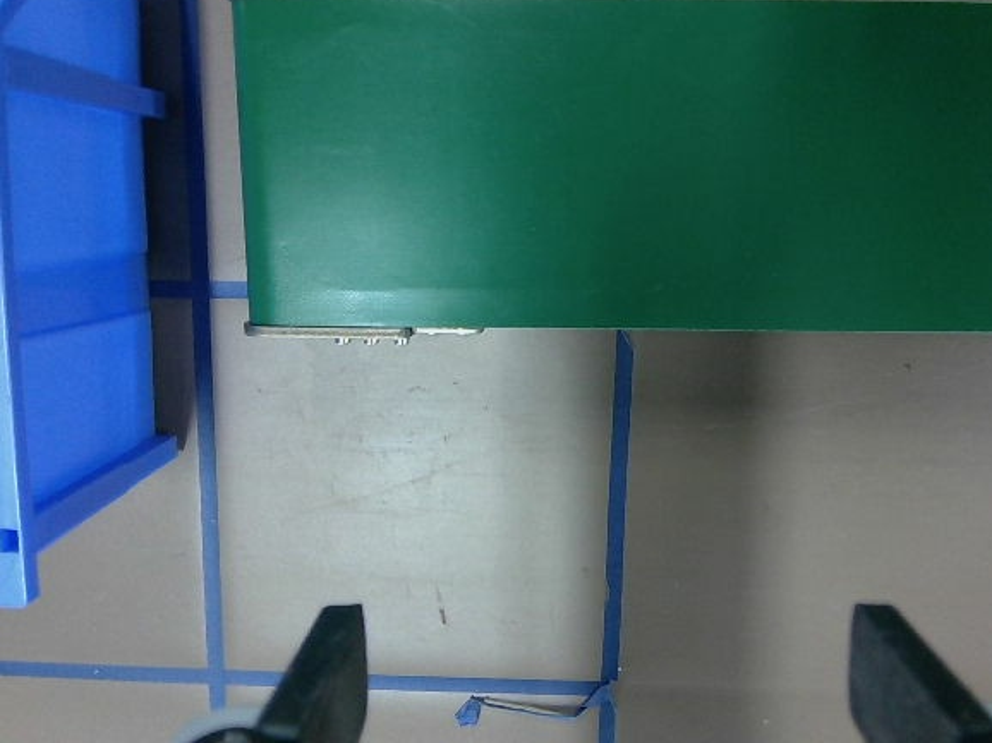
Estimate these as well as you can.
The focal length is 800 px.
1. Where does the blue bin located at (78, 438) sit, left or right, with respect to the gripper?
Left.
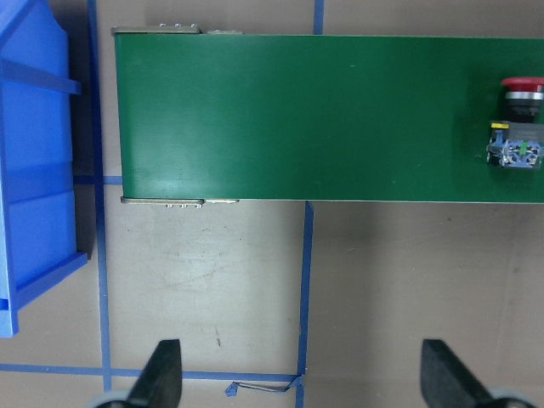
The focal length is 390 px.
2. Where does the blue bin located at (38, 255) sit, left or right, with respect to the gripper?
Left.
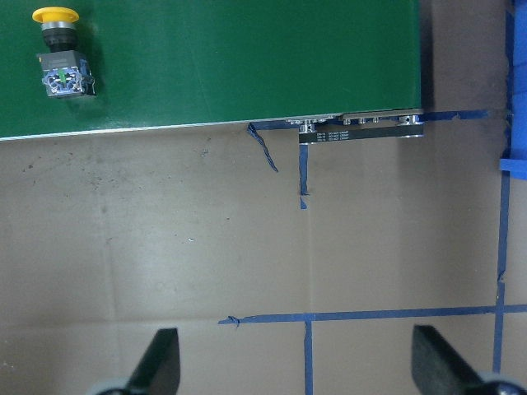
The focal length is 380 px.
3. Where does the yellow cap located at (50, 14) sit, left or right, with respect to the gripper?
Left.
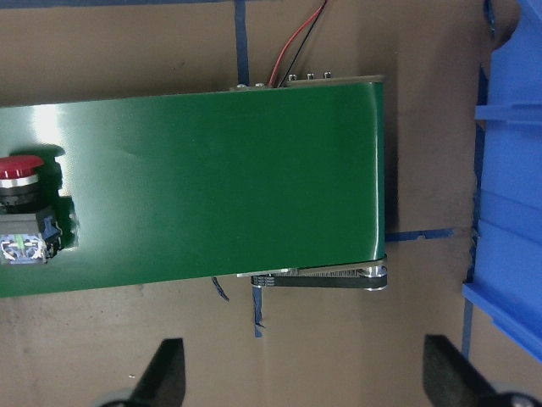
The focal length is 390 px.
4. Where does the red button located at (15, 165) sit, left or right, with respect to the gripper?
Left.
